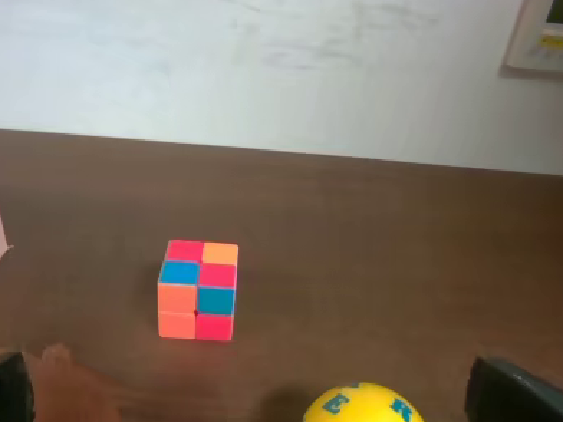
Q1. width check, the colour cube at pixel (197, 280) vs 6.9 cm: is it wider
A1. No.

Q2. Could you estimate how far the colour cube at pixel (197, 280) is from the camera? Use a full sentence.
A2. The range from the camera to the colour cube at pixel (197, 280) is 0.307 m.

